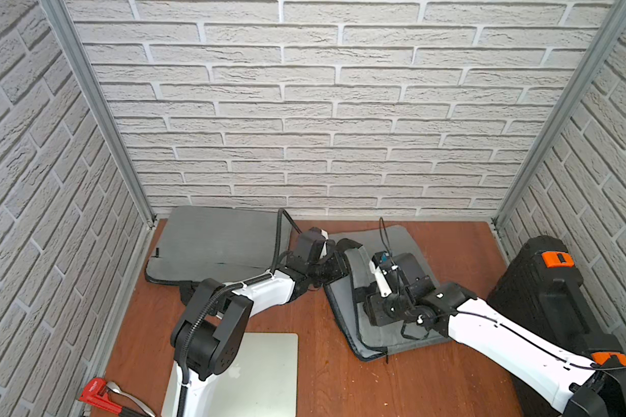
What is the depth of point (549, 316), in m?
0.752
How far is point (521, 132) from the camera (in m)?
1.034
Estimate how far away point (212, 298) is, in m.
0.577
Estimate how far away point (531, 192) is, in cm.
111.5
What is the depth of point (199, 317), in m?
0.513
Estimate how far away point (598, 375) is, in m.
0.451
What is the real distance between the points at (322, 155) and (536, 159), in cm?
61.1
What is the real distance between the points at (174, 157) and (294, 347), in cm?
65.9
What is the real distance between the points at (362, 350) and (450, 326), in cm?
37.3
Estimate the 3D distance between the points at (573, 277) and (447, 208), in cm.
54.7
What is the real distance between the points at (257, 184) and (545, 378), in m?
0.927
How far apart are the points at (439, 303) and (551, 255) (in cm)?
37.3
